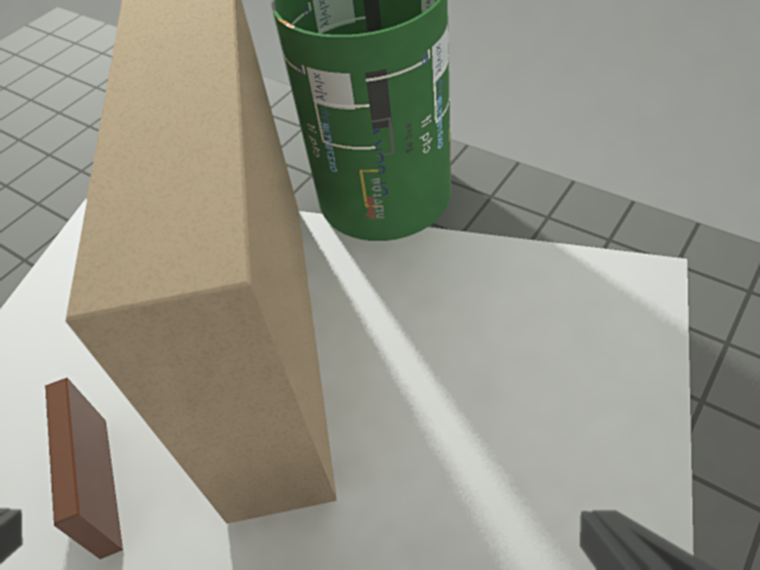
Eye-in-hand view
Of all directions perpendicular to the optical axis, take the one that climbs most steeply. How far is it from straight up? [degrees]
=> ~50 deg
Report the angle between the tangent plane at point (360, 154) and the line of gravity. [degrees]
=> ~0 deg
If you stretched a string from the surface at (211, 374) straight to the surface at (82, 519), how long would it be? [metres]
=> ~0.100 m
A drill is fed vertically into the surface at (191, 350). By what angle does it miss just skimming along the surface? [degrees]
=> ~0 deg
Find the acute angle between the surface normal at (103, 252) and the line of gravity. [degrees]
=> ~0 deg
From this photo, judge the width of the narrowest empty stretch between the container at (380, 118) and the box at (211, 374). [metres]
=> ~0.012 m
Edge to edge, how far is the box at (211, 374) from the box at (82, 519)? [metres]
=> ~0.043 m
